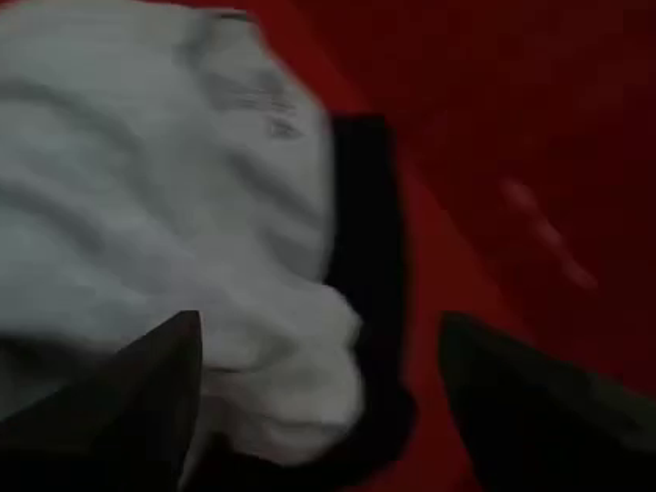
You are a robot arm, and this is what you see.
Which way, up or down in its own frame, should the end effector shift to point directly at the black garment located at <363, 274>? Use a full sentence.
In the tool frame, the vertical direction toward the black garment located at <363, 274> is down.
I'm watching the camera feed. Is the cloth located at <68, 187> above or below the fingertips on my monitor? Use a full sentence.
The cloth located at <68, 187> appears above the fingertips in the photo.
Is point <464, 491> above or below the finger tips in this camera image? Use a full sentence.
In the camera image, point <464, 491> is below the finger tips.
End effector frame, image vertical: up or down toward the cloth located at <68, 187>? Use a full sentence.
For the jaws to point directly at the cloth located at <68, 187>, the camera frame direction is up.
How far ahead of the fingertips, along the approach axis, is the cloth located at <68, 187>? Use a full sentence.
The forward offset of the cloth located at <68, 187> from the gripper's fingertips along the tool axis is 3.6 centimeters.
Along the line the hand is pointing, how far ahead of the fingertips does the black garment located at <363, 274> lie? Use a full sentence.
Measured along the approach axis, the fingertips are short of the black garment located at <363, 274> by 14.5 centimeters.
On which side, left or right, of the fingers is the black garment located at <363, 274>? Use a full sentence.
To grasp the black garment located at <363, 274>, the jaws have to slide right.
